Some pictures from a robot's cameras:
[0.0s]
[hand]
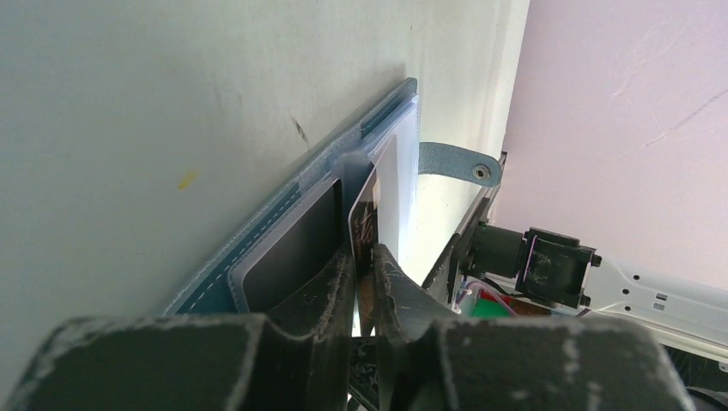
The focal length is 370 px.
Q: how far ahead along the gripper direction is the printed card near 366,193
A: Depth-wise, along the approach, the printed card near 366,193 lies in front of the fingers by 6 mm.
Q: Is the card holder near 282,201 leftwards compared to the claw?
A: Yes.
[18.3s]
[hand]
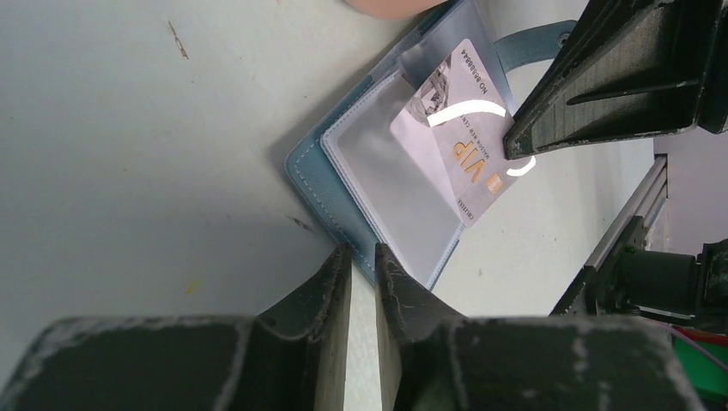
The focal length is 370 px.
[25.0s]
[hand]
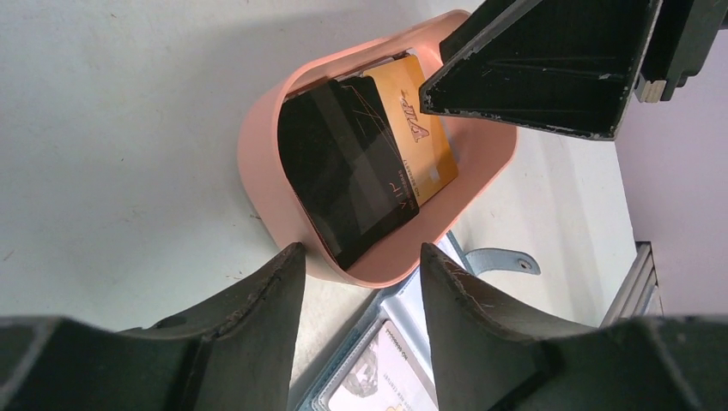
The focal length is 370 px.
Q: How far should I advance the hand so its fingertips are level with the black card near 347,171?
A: To be level with the black card near 347,171, the gripper must still advance 54 mm.
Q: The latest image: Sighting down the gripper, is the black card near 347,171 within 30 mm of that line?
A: Yes.
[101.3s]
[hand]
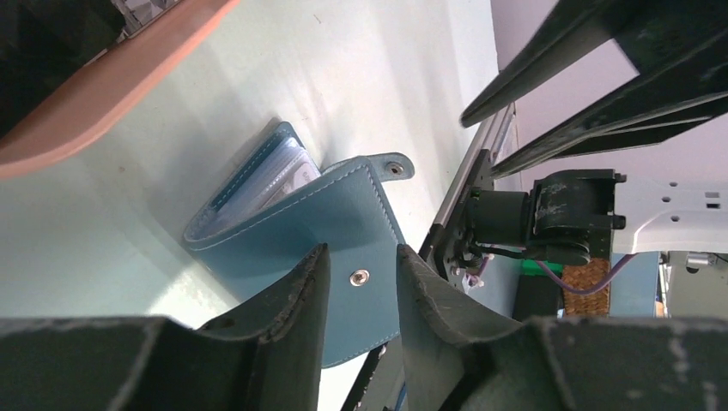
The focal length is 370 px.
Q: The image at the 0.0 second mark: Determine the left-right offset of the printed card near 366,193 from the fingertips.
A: The TCP must translate sideways to align with the printed card near 366,193, by 2 mm to the right.
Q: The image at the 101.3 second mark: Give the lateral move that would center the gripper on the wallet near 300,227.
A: Laterally, the wallet near 300,227 lies away from the gripper tips by 23 mm to the left.
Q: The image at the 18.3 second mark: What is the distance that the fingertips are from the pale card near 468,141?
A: The gap from the gripper tips to the pale card near 468,141 is around 79 mm.
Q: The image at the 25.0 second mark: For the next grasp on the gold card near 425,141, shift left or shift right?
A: To reach the gold card near 425,141, the hand has to go right.
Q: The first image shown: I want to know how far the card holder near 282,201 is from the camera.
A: The distance between the lens and the card holder near 282,201 is 111 mm.
